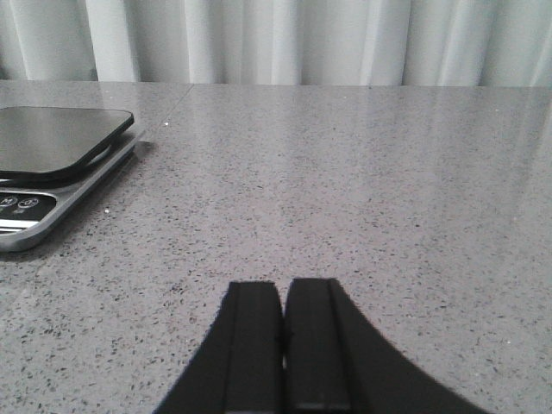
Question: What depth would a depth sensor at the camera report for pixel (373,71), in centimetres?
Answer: 66.7 centimeters

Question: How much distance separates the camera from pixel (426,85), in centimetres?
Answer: 68.2 centimeters

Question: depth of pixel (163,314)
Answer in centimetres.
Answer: 22.1 centimeters

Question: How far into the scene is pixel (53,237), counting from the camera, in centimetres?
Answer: 28.3 centimeters

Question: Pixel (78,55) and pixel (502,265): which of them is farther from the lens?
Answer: pixel (78,55)

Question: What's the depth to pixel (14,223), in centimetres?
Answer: 25.8 centimeters

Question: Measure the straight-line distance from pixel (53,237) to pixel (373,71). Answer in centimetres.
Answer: 53.6 centimeters

